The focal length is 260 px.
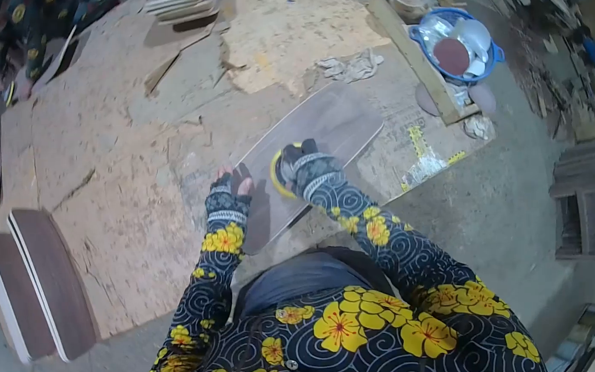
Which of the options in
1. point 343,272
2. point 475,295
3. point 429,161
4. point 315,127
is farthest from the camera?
point 429,161

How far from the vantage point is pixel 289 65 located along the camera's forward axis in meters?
0.69

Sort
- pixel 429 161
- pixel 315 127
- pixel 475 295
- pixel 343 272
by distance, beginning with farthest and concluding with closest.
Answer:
pixel 429 161 > pixel 315 127 > pixel 343 272 > pixel 475 295

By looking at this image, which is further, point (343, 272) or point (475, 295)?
point (343, 272)

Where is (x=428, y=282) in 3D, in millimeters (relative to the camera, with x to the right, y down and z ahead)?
(187, 134, 321)

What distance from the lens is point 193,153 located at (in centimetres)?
63.7

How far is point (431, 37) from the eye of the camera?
24.47 inches

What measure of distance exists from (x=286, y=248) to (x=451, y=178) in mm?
1378

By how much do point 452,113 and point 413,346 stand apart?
2.229 feet

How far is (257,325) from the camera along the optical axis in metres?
0.28

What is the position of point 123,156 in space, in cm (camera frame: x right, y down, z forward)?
(-49.9, -9.6, 63.0)

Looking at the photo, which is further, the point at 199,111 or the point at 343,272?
the point at 199,111

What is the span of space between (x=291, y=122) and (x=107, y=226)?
585 millimetres

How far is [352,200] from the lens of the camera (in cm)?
42.3

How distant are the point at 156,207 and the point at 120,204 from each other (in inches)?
4.76

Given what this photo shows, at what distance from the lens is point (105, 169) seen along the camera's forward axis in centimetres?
62.2

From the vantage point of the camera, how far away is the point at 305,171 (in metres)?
0.46

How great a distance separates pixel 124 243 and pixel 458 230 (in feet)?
5.84

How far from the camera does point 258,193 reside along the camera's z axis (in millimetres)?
581

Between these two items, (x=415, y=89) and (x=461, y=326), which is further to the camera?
(x=415, y=89)

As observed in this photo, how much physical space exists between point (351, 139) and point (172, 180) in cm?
46.6

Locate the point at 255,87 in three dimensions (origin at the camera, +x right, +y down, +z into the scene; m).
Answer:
(-0.114, -0.270, 0.675)

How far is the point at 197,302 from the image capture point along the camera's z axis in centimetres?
37.5
